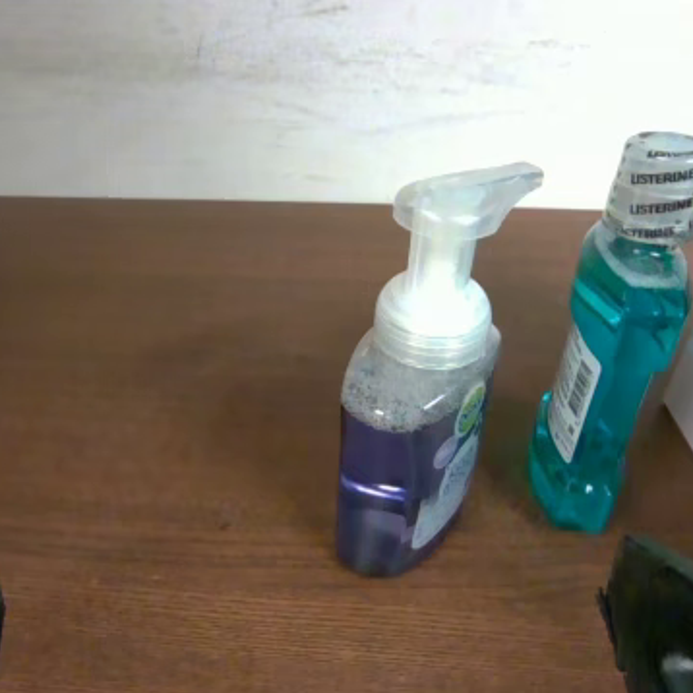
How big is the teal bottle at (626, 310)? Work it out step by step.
Actual span ≈ 17.3 cm
Opposite edges: (567, 527), (675, 135)
Span in the image = sqrt((675 - 567)^2 + (527 - 135)^2) = 407 px
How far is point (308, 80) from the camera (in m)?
0.559
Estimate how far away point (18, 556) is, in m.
0.284
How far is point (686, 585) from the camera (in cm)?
7.7
